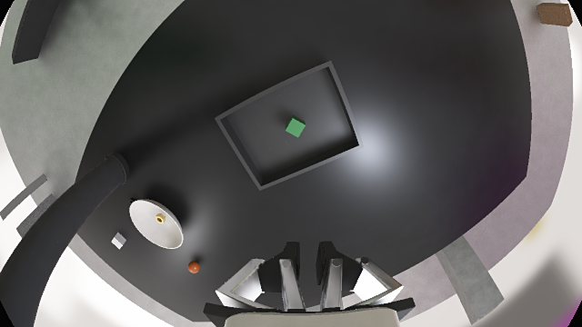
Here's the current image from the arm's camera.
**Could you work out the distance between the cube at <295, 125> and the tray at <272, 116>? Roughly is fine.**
5 cm or so.

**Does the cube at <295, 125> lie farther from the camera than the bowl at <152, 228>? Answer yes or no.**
no

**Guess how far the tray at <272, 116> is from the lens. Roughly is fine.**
Approximately 34 cm.

